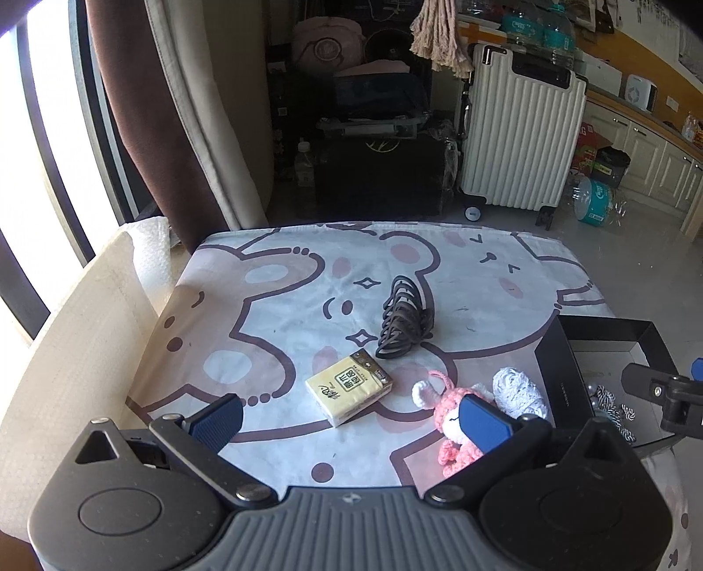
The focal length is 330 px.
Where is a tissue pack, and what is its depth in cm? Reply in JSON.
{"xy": [349, 388], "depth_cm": 32.1}
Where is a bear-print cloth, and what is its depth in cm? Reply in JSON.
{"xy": [273, 307], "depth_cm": 43.7}
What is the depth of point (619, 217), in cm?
86.7
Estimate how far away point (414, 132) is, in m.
0.775
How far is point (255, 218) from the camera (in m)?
0.570
